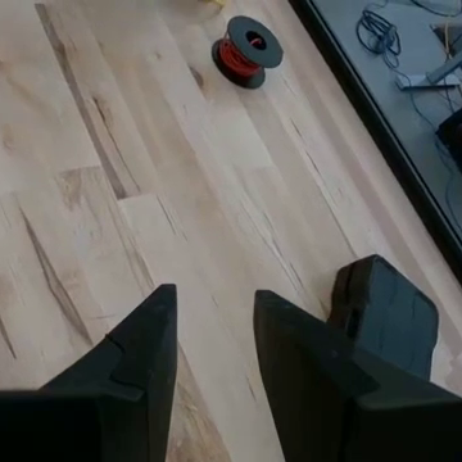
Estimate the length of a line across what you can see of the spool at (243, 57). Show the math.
Physical span ≈ 6.7 cm
Endpoints: (229, 78), (265, 27)
Span in pixels = sqrt((265 - 229)^2 + (78 - 27)^2) = 62 px
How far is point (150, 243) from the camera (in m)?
0.312
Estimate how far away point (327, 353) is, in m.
0.071
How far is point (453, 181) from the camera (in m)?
2.118
